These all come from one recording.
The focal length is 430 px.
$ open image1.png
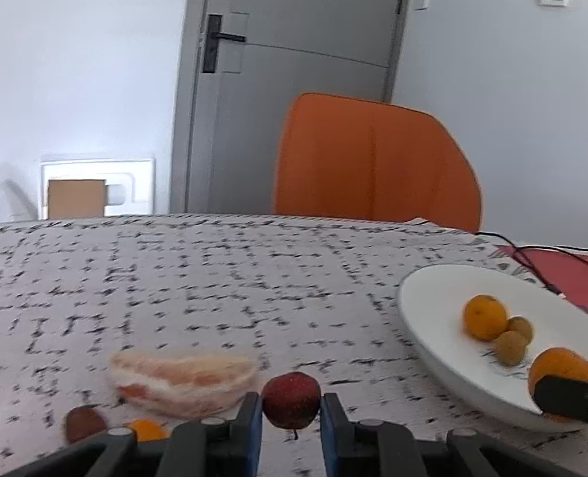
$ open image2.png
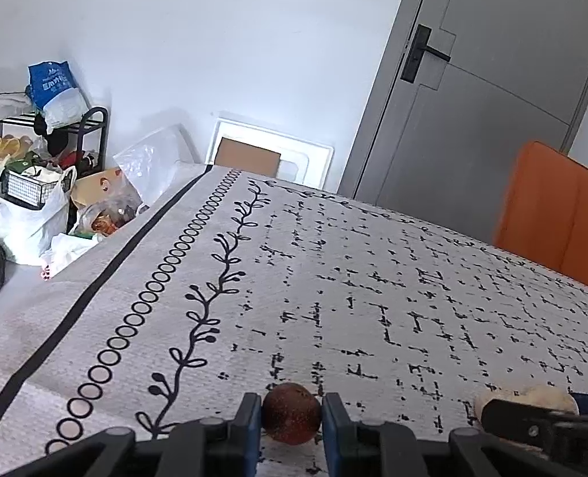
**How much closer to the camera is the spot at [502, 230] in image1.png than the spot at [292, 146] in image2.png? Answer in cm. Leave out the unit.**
47.8

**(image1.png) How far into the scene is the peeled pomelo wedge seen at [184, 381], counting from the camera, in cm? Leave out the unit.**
20.8

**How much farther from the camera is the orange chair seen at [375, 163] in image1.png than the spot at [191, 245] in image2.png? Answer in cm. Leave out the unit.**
55.2

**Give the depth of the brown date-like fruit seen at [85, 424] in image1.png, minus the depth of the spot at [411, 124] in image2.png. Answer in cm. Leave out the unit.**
-138.9

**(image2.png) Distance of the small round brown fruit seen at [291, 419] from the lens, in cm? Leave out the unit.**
12.9

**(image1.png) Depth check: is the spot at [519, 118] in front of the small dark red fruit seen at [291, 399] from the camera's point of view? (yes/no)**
No

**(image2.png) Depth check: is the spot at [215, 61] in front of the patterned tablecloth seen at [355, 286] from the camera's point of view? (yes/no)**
No

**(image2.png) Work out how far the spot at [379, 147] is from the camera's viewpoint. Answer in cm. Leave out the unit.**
160.6

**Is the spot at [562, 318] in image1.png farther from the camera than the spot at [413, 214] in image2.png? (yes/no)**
No

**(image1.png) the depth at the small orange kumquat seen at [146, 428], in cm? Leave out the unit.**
17.5

